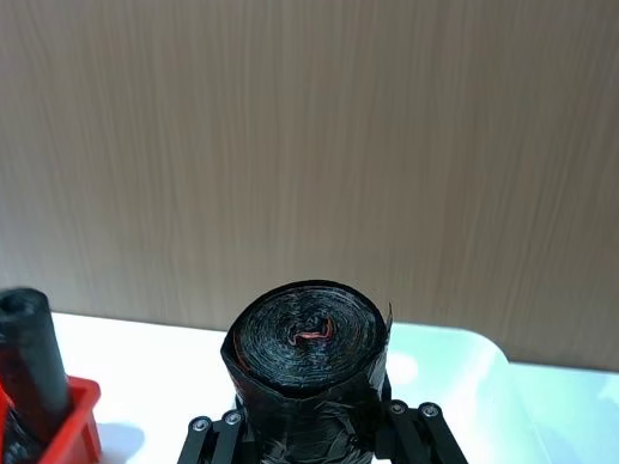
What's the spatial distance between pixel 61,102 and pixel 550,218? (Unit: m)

Roughly 0.471 metres.

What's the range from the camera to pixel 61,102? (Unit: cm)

Estimated at 44.2 centimetres.

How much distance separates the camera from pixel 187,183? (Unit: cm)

The camera is 46.5 centimetres from pixel 187,183.

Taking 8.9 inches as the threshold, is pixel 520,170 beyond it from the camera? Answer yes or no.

yes

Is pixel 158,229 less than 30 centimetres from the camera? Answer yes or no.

no

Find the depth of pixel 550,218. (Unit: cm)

I'd estimate 43.6 centimetres.

